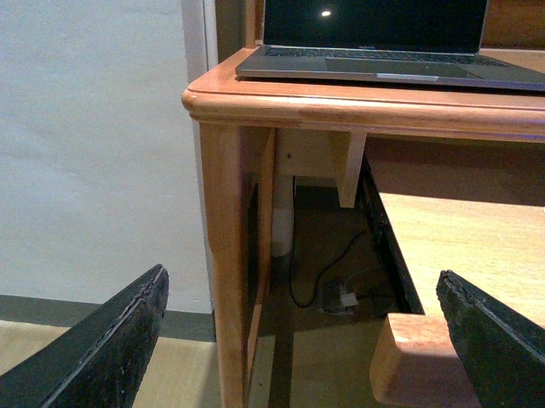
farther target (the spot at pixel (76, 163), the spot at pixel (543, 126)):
spot at pixel (76, 163)
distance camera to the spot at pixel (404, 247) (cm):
23.5
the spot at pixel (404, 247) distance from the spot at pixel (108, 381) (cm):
20.7
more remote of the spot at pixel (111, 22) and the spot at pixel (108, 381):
spot at pixel (111, 22)
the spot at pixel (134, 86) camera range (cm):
55.8
